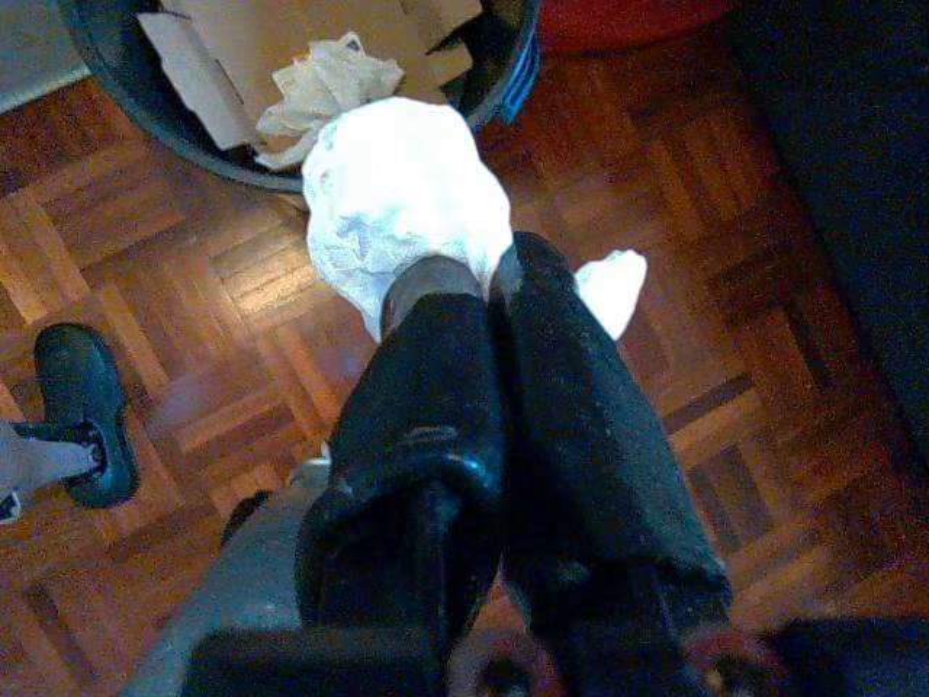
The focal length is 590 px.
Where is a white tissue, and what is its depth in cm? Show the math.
Location: (401, 189)
Opposite edges: (310, 250), (487, 169)
Span in the image = √((487 - 310)² + (250 - 169)²) = 195 px
True span ≈ 3.1 cm
Distance from the camera = focal length × true span / span in the image = 590 × 3.1 / 195 = 9.4 cm
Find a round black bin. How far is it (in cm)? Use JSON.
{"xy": [113, 47], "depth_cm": 37.7}
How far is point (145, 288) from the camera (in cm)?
61.4
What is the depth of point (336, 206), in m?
0.088
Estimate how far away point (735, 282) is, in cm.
66.5
